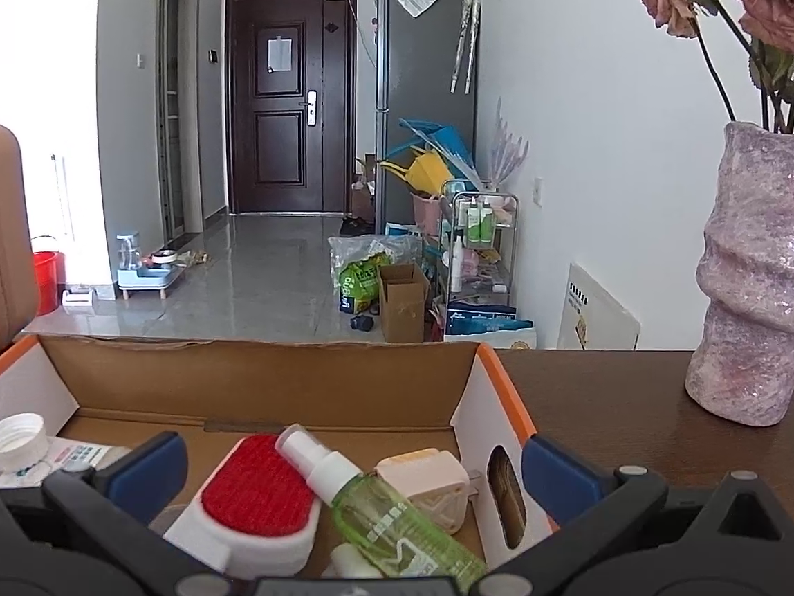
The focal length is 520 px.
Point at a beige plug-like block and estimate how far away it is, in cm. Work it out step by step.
Position in the image: (423, 479)
Opposite edges: (401, 454), (467, 507)
Size in pixels = √((467 − 401)² + (507 − 454)²) = 85 px
Actual size ≈ 4.4 cm
Distance from the camera = focal length × actual size ÷ size in pixels = 520 × 4.4 ÷ 85 = 26.9 cm
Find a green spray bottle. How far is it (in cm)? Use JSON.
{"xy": [389, 513], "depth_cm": 21.1}
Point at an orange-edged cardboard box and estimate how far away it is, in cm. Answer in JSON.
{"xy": [499, 390], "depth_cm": 28.0}
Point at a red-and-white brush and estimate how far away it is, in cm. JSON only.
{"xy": [254, 500], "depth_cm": 20.6}
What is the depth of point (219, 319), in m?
2.488
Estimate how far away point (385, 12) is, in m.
2.465
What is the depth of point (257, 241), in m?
3.792
